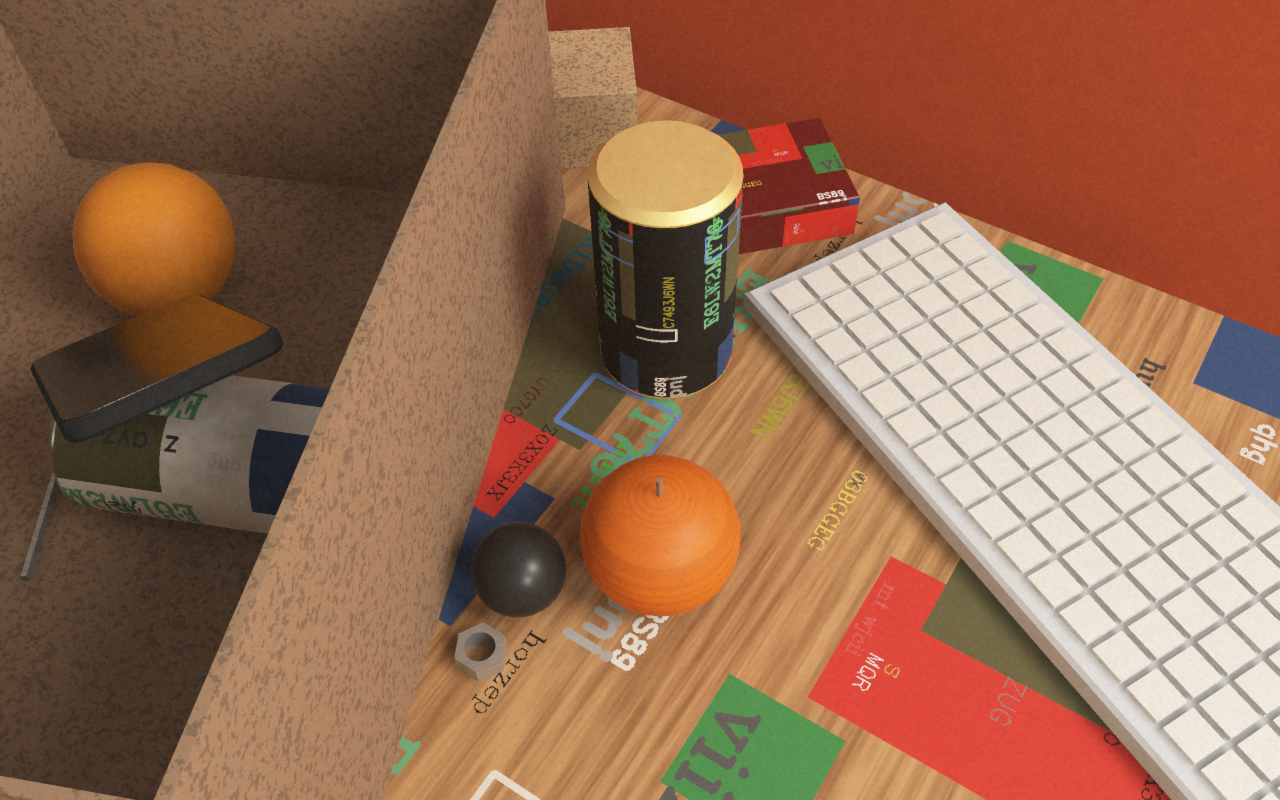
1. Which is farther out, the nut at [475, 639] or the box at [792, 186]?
the box
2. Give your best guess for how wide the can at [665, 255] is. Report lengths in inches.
2.5 in
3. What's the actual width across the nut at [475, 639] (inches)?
0.9 in
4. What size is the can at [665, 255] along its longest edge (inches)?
5.2 in
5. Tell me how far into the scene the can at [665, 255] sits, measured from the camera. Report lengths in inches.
19.2 in
